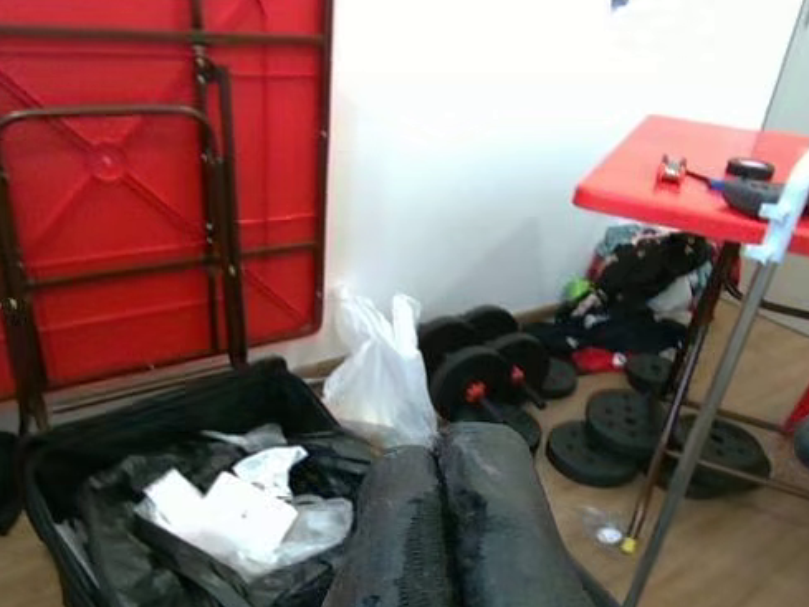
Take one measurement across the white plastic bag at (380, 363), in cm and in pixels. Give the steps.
True size ~ 29.8 cm
Opposite edges: (380, 313), (380, 444)
Size in pixels = 444 - 313 = 131 px
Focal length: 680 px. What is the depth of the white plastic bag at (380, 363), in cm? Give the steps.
Depth = focal length * true size / size in pixels = 680 * 29.8 / 131 = 154.7 cm
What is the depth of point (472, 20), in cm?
154.1
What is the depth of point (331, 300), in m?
1.654
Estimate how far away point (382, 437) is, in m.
1.517
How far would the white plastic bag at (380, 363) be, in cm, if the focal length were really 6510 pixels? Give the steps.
Depth = focal length * true size / size in pixels = 6510 * 29.8 / 131 = 1480.9 cm
